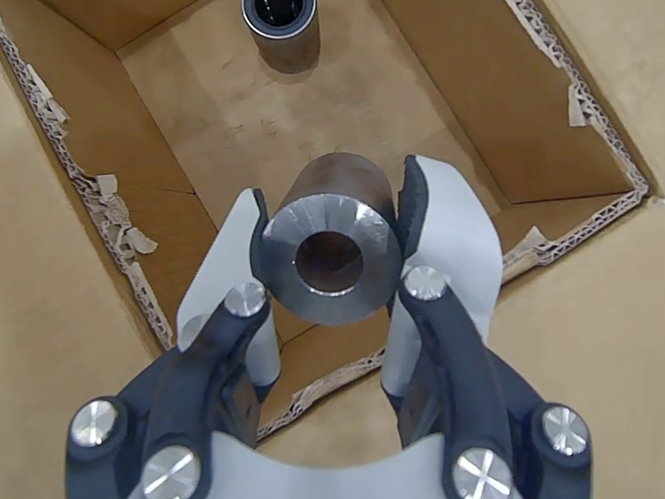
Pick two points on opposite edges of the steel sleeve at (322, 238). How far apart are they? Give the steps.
Physical size ≈ 3.2 cm
Endpoints: (262, 238), (397, 238)
Size in the image = 397 - 262 = 135 px
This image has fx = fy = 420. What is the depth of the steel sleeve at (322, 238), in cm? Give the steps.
Distance from the camera = focal length × physical size / size in the image = 420 × 3.2 / 135 = 10.0 cm
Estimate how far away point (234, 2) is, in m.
0.349
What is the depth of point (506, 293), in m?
0.185
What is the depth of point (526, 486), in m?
0.065
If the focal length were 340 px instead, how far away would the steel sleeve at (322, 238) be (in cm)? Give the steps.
Distance from the camera = focal length × physical size / size in the image = 340 × 3.2 / 135 = 8.1 cm
